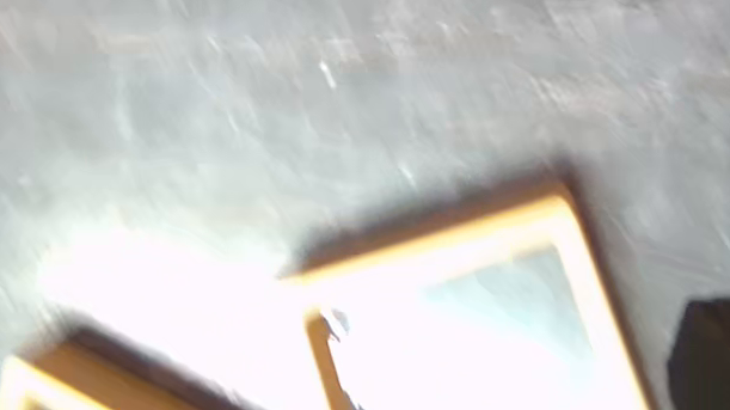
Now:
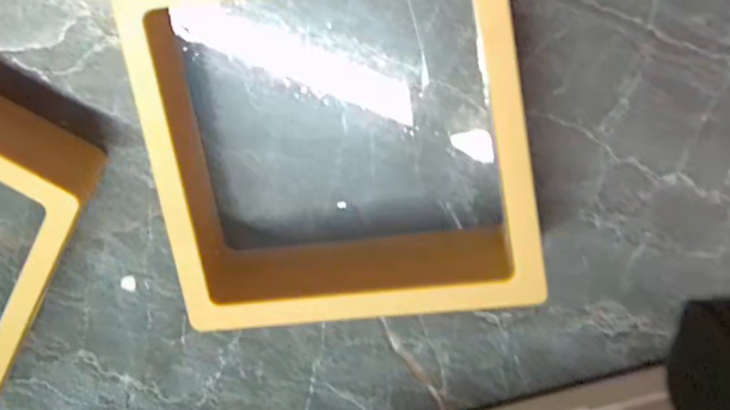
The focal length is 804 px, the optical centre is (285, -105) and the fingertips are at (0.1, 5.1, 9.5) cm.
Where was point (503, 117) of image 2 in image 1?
[620, 385]
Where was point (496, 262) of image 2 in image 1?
out of view
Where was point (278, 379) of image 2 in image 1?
out of view
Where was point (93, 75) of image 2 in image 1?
[268, 382]
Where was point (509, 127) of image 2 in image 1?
[627, 394]
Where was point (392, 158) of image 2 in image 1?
out of view
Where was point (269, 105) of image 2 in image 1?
[419, 398]
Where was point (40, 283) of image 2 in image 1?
out of view
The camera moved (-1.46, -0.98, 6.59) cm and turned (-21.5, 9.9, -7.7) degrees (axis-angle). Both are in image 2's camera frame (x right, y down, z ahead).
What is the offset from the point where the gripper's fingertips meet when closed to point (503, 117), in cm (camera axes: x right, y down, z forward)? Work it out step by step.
Same point in image 1: (620, 385)
Lens distortion: small
Corrected for the turn = (620, 385) rotated by (21.5, -9.9, 7.7) degrees = (395, 46)
Disparity in x = 395 − 503 = -108 px
Pixels from centre = 395 − 285 = 110 px
Depth = (focal length × move right − pixels from centre × move ahead) / disparity = (804 × (-1.46) − 110 × 6.59) / (-108) = (-1173.84 − 724.9) / (-108) = -1898.74 / (-108) = 17.6 cm
Right of the camera ≈ 4.8 cm
Down from the camera ≈ 4.5 cm
From the fingertips = (right, down, depth) − fingertips = (4.8, 4.5, 17.6) − (0.1, 5.1, 9.5) = (4.7, -0.6, 8.1) cm
Would the fingertips close on that exact spot? no
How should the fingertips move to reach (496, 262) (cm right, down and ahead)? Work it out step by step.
Same point in image 1: out of view, so can't triangulate
Depth ≈ 19.7 cm
Right of the camera ≈ 5.2 cm
Down from the camera ≈ 8.4 cm
From the fingertips = (right, down, depth) − fingertips = (5.2, 8.4, 19.7) − (0.1, 5.1, 9.5) = (5.1, 3.3, 10.2) cm
Would the fingertips close on that exact spot? no
